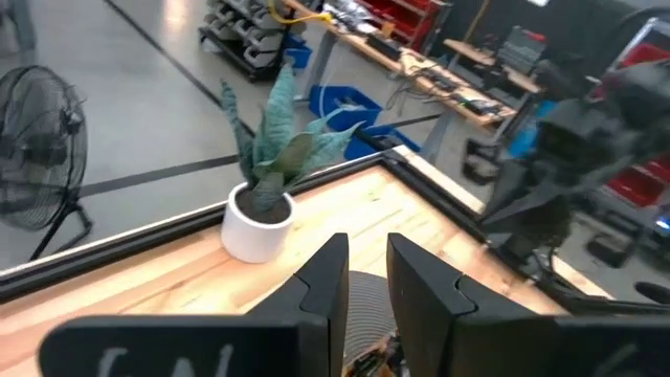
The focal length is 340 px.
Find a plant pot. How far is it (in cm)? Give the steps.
Location: (252, 239)
Opposite edges: (224, 216), (287, 233)
Span in pixels = √((287 − 224)² + (233 − 216)²) = 65 px
Physical span ≈ 8.7 cm
Depth = focal length × physical span / span in pixels = 340 × 8.7 / 65 = 45.5 cm
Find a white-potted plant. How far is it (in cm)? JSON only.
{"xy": [283, 155], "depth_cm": 36.0}
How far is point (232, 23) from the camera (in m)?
3.020
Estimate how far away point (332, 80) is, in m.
3.501
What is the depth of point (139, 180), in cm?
166.8
